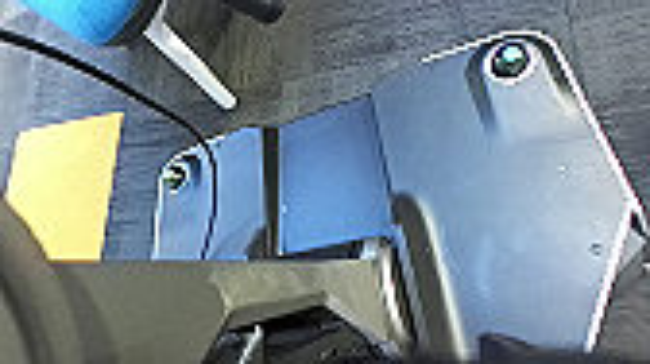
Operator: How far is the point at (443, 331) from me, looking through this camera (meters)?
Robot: roughly 0.363 meters
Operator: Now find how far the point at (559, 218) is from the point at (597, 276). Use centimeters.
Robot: roughly 6.4 centimeters
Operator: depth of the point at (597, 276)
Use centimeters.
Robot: roughly 32.5 centimeters
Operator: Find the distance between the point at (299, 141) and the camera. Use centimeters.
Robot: roughly 59.1 centimeters
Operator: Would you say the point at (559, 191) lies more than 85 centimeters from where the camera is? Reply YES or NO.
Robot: NO
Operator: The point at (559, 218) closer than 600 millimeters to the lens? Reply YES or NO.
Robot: YES
